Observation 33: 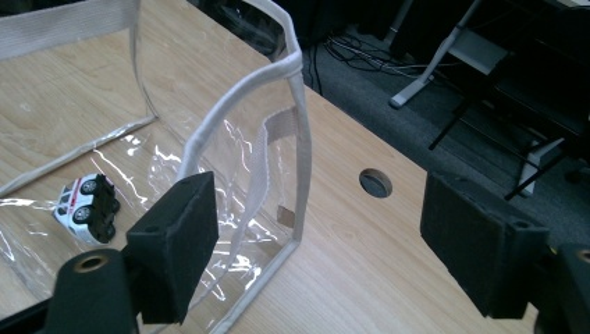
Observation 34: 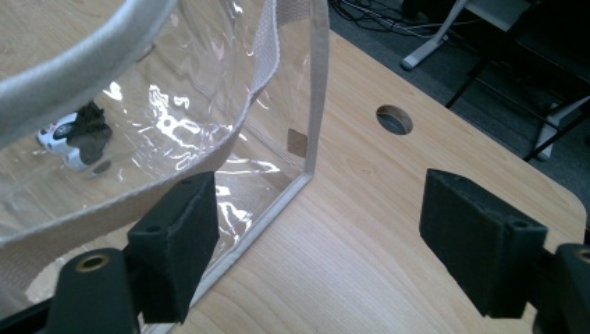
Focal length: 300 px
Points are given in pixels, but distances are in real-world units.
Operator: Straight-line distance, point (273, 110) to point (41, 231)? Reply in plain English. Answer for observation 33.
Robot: Roughly 0.254 meters.
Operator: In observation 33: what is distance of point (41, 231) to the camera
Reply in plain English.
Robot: Approximately 0.277 meters.
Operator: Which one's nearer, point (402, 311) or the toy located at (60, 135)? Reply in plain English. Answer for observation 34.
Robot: I'd say the toy located at (60, 135).
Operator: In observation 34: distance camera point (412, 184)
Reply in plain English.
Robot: Point (412, 184) sits about 0.326 meters away.
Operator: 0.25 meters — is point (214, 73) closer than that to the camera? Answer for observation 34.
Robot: No
